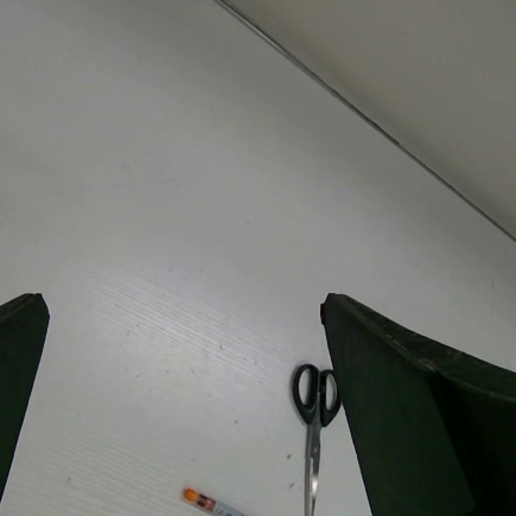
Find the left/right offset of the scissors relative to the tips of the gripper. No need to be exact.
right by 13 cm
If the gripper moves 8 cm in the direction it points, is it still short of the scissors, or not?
yep
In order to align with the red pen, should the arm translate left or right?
right
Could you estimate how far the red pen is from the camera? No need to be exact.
41 cm
